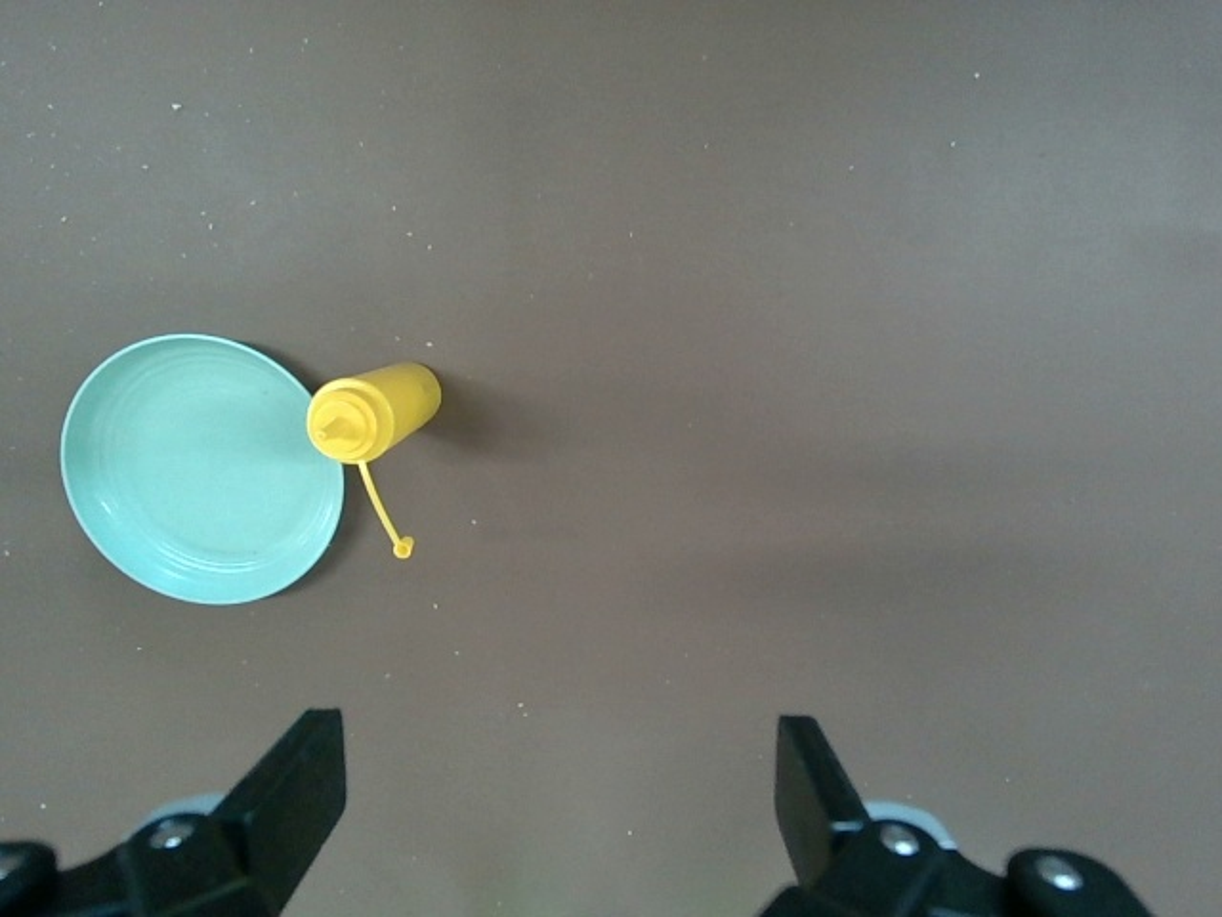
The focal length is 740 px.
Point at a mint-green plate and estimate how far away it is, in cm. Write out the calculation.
Location: (201, 488)
Opposite edges: (141, 342), (256, 599)
Apparent size = √((256 - 141)² + (599 - 342)²) = 282 px
Actual size ≈ 19.8 cm
Distance from the camera = focal length · actual size / apparent size = 740 · 19.8 / 282 = 52.0 cm
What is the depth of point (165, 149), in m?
0.50
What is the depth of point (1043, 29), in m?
0.50
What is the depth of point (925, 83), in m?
0.50
